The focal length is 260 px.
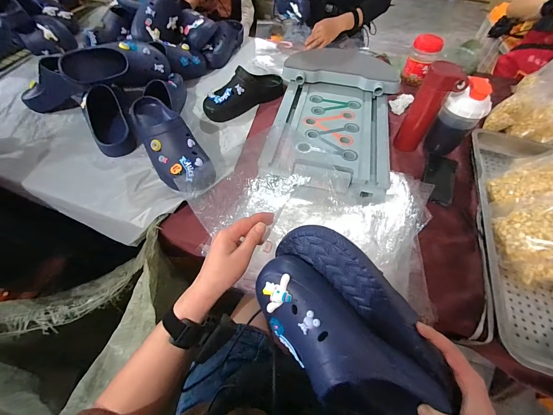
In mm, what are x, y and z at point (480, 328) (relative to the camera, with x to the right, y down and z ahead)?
(360, 215, 466)

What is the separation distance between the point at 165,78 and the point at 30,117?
1.406ft

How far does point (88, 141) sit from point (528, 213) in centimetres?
104.0

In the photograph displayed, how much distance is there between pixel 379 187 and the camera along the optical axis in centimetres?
59.1

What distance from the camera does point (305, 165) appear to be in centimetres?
61.1

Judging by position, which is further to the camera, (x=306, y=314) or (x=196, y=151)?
(x=196, y=151)

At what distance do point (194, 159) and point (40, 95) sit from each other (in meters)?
0.574

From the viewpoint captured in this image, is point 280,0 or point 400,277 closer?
point 400,277

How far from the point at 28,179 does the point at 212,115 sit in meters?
0.497

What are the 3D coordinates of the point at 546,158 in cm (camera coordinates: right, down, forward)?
(57.9, -10.4, 56.6)

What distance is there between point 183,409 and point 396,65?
1.281 m

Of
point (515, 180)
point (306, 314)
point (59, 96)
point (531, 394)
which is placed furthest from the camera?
point (531, 394)

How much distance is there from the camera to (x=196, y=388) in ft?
1.643

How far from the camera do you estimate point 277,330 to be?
0.372 metres

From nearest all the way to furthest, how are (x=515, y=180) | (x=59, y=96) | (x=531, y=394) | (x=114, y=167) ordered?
(x=515, y=180) → (x=114, y=167) → (x=59, y=96) → (x=531, y=394)

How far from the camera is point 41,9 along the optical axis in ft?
3.347

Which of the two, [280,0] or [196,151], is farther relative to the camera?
[280,0]

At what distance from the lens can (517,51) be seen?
1.124 m

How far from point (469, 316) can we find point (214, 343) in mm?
452

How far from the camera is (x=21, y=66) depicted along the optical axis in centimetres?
92.8

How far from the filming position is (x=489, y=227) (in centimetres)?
54.3

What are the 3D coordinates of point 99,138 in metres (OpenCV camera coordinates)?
(-0.468, -0.183, 0.699)

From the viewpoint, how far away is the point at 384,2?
1171 millimetres
